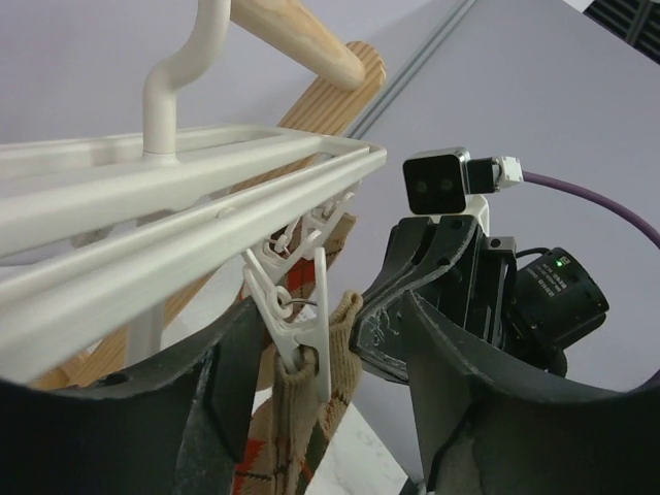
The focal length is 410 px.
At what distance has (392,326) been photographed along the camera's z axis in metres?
0.185

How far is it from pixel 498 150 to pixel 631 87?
26.8 centimetres

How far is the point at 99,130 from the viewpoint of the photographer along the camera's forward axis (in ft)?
1.831

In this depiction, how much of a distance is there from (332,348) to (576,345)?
0.855 metres

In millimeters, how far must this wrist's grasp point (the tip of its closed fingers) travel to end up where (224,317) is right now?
45

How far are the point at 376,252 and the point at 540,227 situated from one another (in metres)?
0.372

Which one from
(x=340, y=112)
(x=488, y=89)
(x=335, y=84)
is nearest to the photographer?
(x=335, y=84)

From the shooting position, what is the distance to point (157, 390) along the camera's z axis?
2.54 inches

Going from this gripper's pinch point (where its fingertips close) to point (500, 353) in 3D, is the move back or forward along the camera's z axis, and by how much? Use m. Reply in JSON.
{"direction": "back", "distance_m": 0.062}

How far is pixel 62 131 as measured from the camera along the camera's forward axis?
52.4 centimetres

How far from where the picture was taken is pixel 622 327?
0.801 m

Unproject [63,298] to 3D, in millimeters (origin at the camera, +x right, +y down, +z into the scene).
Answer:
(-49, 9, 71)

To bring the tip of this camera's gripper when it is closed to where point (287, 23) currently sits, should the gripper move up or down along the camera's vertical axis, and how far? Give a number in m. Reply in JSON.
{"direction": "up", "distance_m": 0.137}

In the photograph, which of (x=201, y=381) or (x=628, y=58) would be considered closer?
(x=201, y=381)

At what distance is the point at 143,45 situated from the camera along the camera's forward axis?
0.509 meters

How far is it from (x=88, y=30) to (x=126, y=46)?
0.047 m

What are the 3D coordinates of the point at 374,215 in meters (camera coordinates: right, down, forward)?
(0.097, -0.085, 1.007)

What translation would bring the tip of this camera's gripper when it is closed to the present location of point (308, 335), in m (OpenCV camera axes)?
(-0.009, 0.015, 0.005)

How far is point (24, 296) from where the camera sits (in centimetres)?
6.7

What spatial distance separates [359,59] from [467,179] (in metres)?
0.144

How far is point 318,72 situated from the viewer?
0.953ft

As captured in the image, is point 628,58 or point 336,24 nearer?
point 336,24

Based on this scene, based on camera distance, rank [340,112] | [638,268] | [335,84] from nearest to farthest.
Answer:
[335,84] < [340,112] < [638,268]

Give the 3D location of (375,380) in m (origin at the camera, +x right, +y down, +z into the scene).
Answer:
(0.100, 0.329, 1.013)

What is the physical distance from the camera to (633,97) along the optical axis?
792 millimetres

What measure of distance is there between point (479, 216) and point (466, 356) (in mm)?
195
